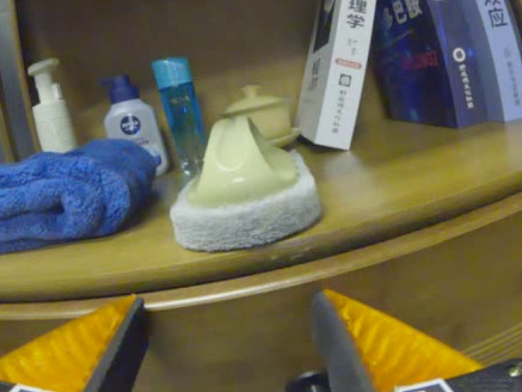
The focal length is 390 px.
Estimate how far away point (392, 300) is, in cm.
14.1
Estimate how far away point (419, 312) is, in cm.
14.2
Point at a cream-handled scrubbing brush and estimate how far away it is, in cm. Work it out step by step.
Position in the image: (250, 203)
Edges: (199, 174), (303, 228)
Size in pixels = √((303 − 199)² + (228 − 174)²) = 117 px
Actual size ≈ 5.2 cm
Distance from the camera = focal length × actual size ÷ size in pixels = 390 × 5.2 ÷ 117 = 17.3 cm
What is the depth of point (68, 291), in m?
0.159
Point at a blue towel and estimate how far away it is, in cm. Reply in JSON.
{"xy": [53, 197], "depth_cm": 21.0}
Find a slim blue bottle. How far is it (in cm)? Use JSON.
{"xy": [170, 68], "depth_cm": 40.5}
